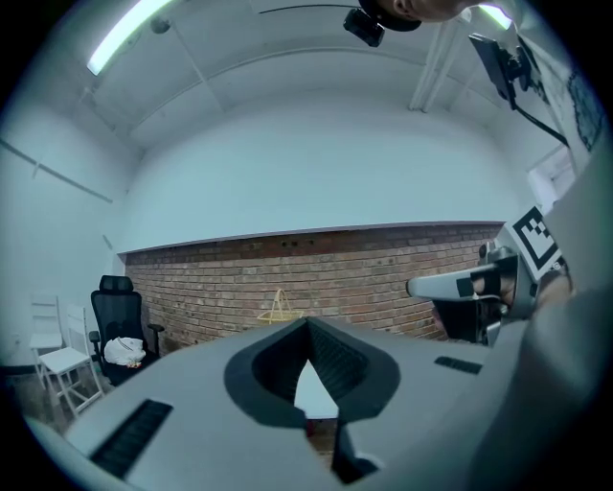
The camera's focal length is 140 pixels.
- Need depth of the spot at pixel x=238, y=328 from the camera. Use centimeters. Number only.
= 91
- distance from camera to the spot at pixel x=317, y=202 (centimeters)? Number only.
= 89
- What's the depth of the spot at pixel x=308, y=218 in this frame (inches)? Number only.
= 34
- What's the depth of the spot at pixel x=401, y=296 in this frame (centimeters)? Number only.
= 86
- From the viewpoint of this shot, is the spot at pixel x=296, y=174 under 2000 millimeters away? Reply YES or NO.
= YES
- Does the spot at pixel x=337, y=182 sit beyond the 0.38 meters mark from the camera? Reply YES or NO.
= YES
